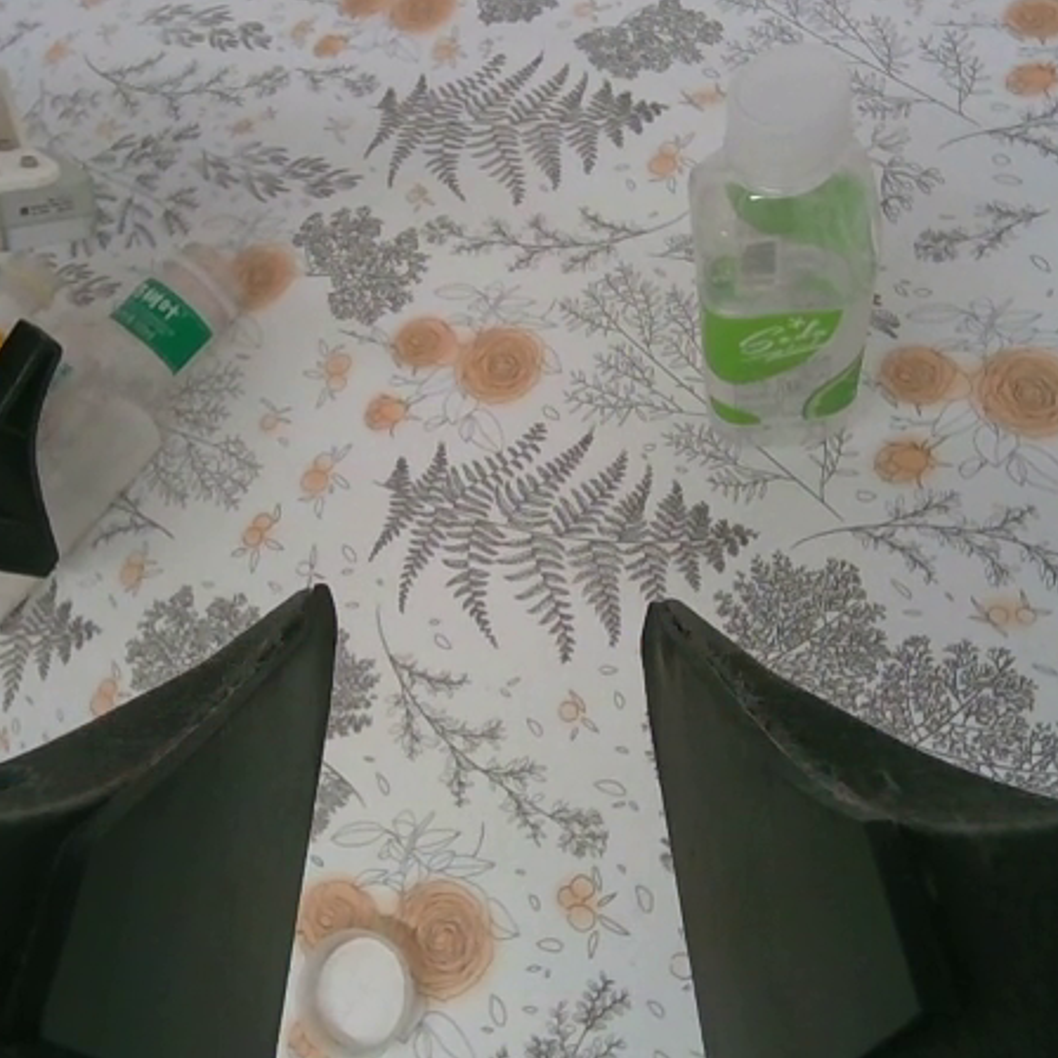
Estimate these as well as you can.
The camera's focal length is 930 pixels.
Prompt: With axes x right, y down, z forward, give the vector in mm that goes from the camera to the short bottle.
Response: (87, -63, 282)

